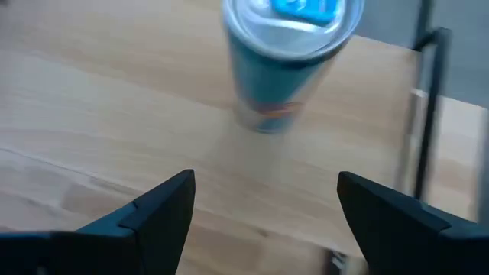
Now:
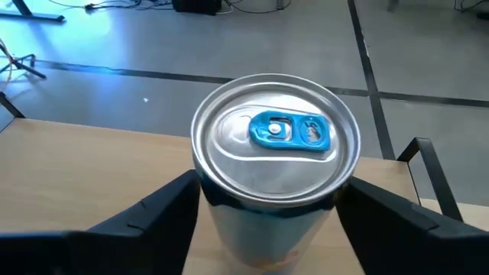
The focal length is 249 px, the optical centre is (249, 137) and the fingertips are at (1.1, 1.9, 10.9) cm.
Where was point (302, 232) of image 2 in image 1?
[301, 85]
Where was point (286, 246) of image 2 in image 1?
[287, 95]
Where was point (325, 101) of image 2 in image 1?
out of view
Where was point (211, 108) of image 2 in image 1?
out of view
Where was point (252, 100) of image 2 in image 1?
out of view
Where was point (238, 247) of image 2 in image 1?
[249, 93]
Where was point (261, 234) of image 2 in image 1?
[268, 83]
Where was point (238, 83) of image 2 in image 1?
out of view
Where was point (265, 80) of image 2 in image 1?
out of view
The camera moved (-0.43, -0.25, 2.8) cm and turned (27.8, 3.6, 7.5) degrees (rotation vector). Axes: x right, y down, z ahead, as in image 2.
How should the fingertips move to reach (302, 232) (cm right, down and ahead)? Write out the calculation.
In image 1: (301, 85)
Lens distortion: small
With the camera's turn undone = (301, 85) rotated by (-27.8, -3.6, -7.5) degrees = (286, 203)
Parallax in y = 203 − 232 = -29 px
Pixels from centre = 203 − 137 = 66 px
Depth = (focal length × move down − pixels from centre × move ahead) / parallax = (249 × (-0.25) − 66 × 2.8) / (-29) = (-62.25 − 184.8) / (-29) = -247.05 / (-29) = 8.5 cm
Right of the camera = (x − centre x) × depth / focal length = (302 − 249) × 8.5 / 249 = 1.8 cm
Down from the camera = (y − centre y) × depth / focal length = (232 − 137) × 8.5 / 249 = 3.2 cm
Offset = (right, down, depth) − fingertips = (1.8, 3.2, 8.5) − (1.1, 1.9, 10.9) = (0.7, 1.3, -2.4) cm
If I closed now, would that point be between the fingertips? maybe
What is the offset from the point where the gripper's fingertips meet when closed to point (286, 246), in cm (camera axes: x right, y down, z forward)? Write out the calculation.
In image 1: (287, 95)
Lens distortion: small
With the camera's turn undone = (287, 95) rotated by (-27.8, -3.6, -7.5) degrees = (274, 215)
Parallax in y = 215 − 246 = -31 px
Pixels from centre = 215 − 137 = 78 px
Depth = (focal length × move down − pixels from centre × move ahead) / parallax = (249 × (-0.25) − 78 × 2.8) / (-31) = (-62.25 − 218.4) / (-31) = -280.65 / (-31) = 9.1 cm
Right of the camera = (x − centre x) × depth / focal length = (286 − 249) × 9.1 / 249 = 1.4 cm
Down from the camera = (y − centre y) × depth / focal length = (246 − 137) × 9.1 / 249 = 4.0 cm
Offset = (right, down, depth) − fingertips = (1.4, 4.0, 9.1) − (1.1, 1.9, 10.9) = (0.3, 2.1, -1.8) cm
If I closed now, would that point be between the fingertips? maybe
